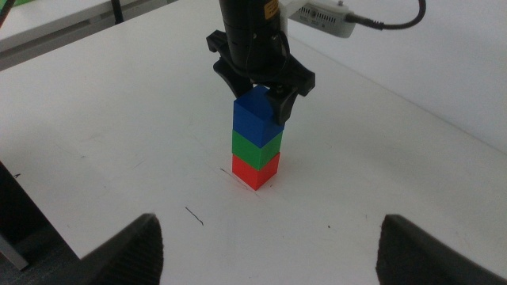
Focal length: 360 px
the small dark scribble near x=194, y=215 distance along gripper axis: 33.2 centimeters
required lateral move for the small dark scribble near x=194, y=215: left
